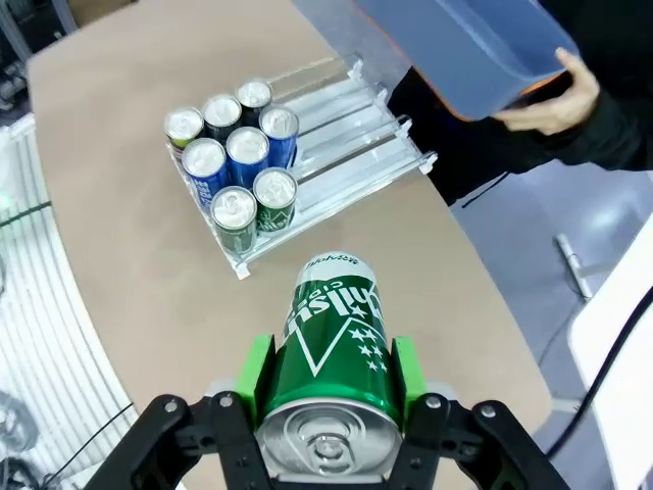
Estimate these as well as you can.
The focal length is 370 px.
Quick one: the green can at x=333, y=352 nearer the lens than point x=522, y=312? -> Yes
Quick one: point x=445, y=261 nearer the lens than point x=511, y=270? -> Yes
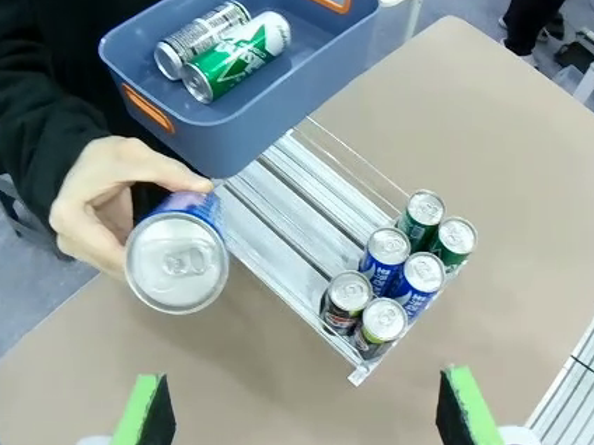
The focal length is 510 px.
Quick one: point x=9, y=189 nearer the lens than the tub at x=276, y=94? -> No
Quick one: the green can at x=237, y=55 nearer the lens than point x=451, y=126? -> Yes
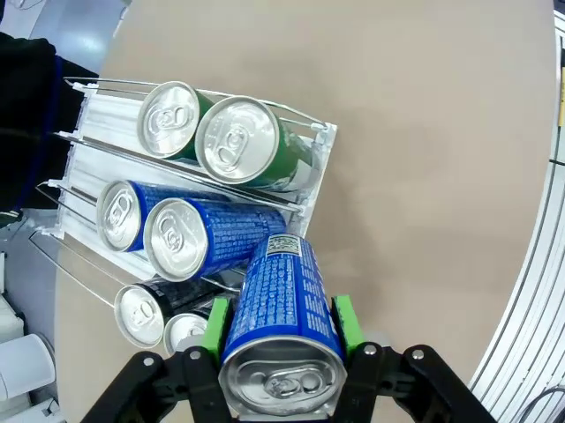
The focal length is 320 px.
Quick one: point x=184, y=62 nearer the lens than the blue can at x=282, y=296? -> No
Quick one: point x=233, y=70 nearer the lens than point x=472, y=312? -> No
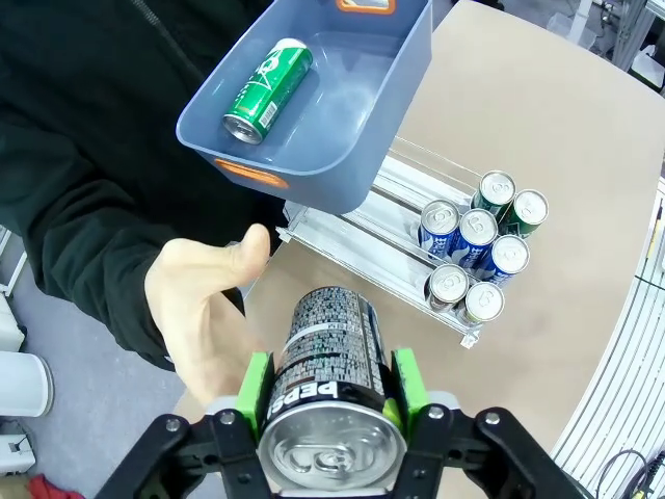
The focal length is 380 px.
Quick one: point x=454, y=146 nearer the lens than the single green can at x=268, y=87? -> No
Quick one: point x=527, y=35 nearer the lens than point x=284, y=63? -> No
